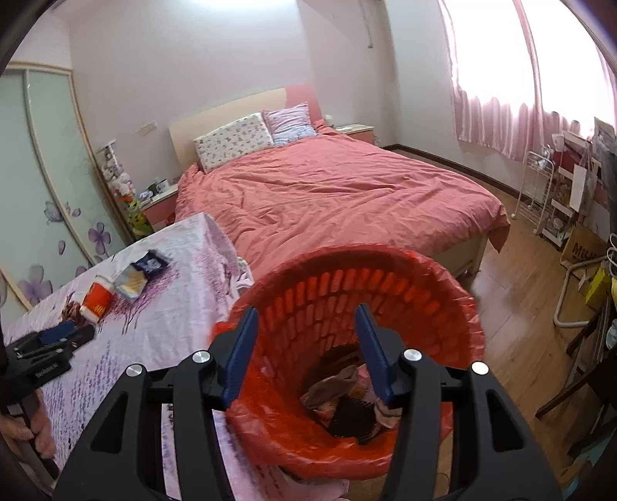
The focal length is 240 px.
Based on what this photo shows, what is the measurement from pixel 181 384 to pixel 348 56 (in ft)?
9.627

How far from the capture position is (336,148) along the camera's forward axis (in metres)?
1.579

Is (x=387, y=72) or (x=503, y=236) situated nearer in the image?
(x=503, y=236)

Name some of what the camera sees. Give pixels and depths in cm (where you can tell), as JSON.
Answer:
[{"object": "wooden floor", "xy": [513, 277]}, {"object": "red bag-lined basket", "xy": [385, 254], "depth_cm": 29.3}, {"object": "sliding wardrobe", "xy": [50, 173]}, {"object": "nightstand", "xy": [161, 204], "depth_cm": 174.7}, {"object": "bed", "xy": [339, 193], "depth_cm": 102.0}]

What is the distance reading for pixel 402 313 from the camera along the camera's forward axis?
0.320m

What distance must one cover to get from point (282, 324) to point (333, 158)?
4.285 ft

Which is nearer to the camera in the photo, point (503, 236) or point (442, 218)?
point (442, 218)

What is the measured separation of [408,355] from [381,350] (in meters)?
0.013

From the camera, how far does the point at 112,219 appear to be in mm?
1722

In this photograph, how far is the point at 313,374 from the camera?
39.4 cm

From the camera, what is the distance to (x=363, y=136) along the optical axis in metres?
2.170

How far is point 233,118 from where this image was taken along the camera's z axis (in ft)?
6.105

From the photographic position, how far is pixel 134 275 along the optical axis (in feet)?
1.024

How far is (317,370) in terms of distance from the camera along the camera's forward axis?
401 millimetres

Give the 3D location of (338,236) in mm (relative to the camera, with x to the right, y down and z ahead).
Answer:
(95, -48, 742)

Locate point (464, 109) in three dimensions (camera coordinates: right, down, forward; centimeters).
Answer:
(147.3, -133.4, 157.7)

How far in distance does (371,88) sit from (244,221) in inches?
96.33

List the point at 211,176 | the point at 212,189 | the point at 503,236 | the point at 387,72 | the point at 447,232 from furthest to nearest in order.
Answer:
the point at 387,72 > the point at 211,176 > the point at 212,189 > the point at 503,236 > the point at 447,232
